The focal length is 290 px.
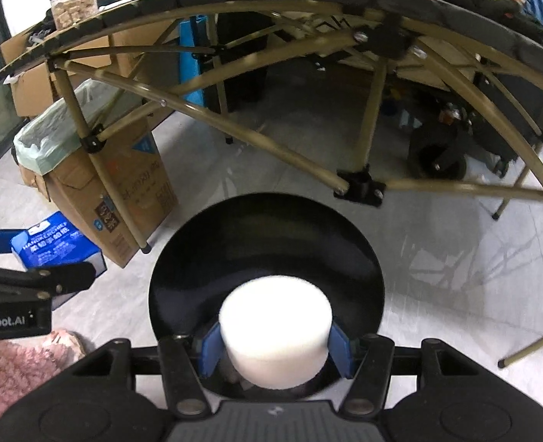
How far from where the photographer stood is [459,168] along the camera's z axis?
61.0 cm

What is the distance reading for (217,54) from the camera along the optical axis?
0.612 metres

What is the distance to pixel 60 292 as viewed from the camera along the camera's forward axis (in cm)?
12.2

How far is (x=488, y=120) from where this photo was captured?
15.1 centimetres

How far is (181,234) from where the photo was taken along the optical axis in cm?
28.6

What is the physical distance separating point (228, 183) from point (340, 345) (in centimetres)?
66.2

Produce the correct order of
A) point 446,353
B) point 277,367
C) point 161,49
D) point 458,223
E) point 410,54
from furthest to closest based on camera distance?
point 458,223 → point 161,49 → point 410,54 → point 277,367 → point 446,353

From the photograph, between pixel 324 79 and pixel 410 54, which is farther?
pixel 324 79

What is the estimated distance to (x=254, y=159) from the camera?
31.24 inches

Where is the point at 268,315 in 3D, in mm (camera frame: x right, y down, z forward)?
(-1, 42, 124)

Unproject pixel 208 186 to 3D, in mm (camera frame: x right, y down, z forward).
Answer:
(-165, -92, 734)

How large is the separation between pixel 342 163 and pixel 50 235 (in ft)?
2.382

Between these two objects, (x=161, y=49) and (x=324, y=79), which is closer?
(x=161, y=49)

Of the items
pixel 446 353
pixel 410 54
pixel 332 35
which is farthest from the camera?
pixel 332 35

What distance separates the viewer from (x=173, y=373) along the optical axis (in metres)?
0.066

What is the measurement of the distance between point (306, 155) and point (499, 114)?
26.19 inches

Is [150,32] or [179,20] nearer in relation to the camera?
[179,20]

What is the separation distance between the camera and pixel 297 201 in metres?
0.311

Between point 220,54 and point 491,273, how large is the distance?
84.3 cm

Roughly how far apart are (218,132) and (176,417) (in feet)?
3.041

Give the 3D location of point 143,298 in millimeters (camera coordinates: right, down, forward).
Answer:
(-268, 155, 536)

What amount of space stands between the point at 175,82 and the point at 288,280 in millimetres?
1032

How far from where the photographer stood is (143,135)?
51.5 centimetres
